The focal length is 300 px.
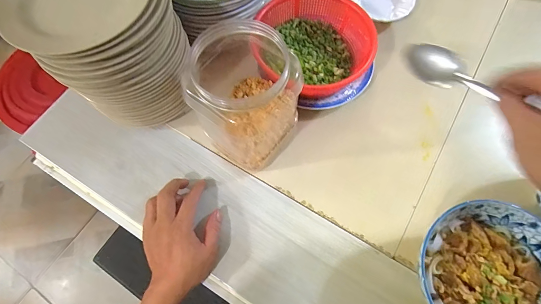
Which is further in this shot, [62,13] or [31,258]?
[31,258]

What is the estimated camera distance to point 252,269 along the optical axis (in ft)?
1.327

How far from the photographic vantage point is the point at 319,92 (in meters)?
0.457

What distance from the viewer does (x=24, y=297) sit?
1.242 m

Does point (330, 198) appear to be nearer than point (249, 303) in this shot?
No

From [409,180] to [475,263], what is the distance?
0.437 ft

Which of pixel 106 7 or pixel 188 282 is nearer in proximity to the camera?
pixel 188 282

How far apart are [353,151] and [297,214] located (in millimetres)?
136

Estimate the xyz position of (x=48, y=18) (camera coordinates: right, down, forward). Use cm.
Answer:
(-25.9, -15.6, 34.6)

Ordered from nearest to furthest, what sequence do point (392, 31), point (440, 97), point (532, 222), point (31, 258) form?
point (532, 222)
point (440, 97)
point (392, 31)
point (31, 258)

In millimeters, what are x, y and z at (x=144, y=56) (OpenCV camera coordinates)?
(-150, -114, 352)

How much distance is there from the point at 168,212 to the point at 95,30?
0.276m

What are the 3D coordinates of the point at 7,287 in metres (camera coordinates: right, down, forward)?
(-1.095, 0.564, 1.232)

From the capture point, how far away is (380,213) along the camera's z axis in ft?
1.417

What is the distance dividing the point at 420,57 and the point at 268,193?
0.261 meters

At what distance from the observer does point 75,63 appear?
1.060ft

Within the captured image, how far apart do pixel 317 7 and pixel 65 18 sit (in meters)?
0.372

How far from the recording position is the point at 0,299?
1.224 meters

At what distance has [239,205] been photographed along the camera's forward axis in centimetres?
43.5

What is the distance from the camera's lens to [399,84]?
0.490 metres

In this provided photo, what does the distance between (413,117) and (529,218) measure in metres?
0.197

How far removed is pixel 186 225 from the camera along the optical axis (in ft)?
1.280

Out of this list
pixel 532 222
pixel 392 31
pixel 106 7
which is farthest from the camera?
pixel 392 31
